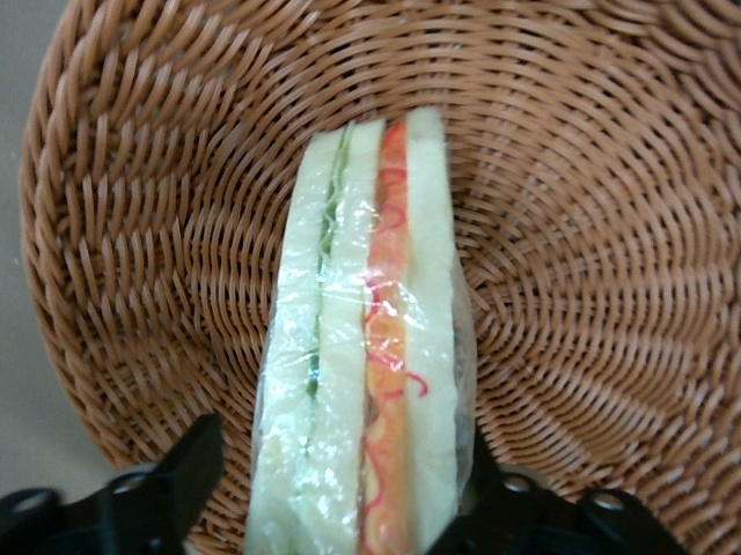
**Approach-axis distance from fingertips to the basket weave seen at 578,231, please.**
1.8 centimetres

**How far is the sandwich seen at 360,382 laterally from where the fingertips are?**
right 0.9 centimetres

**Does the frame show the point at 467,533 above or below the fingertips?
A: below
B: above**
A

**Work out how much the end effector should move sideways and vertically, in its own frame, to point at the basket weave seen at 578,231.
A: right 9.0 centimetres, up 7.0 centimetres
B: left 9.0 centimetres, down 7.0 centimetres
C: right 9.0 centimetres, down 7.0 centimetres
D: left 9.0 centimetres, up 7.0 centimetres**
A

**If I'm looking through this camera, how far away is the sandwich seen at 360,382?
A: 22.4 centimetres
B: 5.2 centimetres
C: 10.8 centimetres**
C

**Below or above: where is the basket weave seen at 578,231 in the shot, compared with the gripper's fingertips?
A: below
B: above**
B

